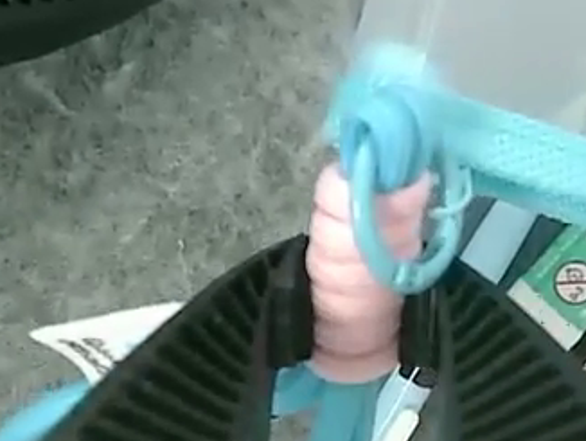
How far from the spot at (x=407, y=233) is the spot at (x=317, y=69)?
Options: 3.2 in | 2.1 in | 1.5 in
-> 3.2 in
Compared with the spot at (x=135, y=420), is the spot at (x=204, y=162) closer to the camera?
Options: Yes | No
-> No
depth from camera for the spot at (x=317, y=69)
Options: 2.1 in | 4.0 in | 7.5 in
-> 7.5 in
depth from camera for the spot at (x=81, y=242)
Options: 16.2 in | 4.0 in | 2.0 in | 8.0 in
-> 8.0 in
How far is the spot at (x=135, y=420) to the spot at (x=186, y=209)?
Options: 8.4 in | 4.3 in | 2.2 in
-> 4.3 in
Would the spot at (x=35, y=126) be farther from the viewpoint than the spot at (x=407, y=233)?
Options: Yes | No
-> Yes
